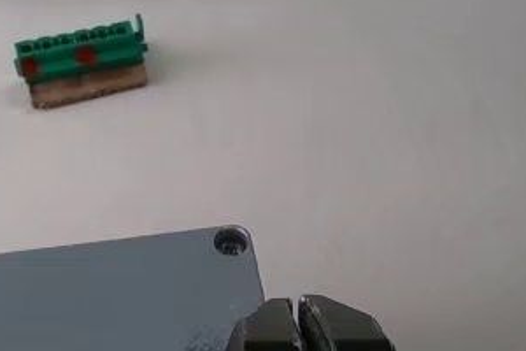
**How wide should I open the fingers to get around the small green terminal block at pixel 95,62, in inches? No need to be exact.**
1

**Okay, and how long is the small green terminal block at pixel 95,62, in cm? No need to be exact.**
5

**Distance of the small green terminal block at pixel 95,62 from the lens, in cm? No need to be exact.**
25

